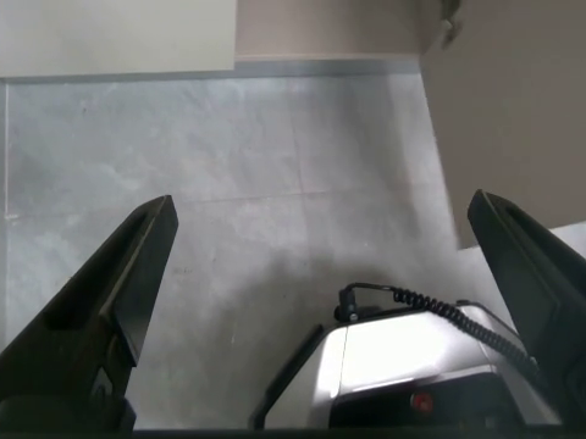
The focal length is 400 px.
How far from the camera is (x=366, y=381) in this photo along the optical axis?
517 millimetres

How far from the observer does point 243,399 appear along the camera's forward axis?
70.8 centimetres

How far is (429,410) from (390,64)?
594mm

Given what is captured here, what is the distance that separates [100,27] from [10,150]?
0.318m

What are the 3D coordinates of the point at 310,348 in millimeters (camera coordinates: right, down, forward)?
(22, 172, 528)

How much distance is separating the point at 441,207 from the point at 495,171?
24.8 centimetres

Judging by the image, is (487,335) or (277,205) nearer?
(487,335)

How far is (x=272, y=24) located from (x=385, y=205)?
0.404m

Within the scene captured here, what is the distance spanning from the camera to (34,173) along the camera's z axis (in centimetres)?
71.1

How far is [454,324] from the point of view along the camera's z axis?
0.562 meters

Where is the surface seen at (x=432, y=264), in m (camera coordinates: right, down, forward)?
(0.286, 0.092, 0.816)

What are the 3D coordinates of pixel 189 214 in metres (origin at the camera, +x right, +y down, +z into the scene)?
(-0.198, -0.010, 0.753)

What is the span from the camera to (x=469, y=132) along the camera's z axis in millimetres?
650

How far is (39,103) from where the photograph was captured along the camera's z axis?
0.736 m

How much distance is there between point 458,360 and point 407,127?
509 millimetres

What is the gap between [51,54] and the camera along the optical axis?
1.961 feet

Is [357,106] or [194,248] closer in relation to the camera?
[194,248]

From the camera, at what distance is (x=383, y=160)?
842mm

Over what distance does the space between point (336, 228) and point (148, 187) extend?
37.0cm

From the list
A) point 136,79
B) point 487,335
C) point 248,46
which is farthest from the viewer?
point 136,79

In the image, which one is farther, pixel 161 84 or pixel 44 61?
pixel 161 84

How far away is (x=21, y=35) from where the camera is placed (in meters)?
0.552

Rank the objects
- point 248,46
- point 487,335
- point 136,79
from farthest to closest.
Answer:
point 136,79
point 248,46
point 487,335
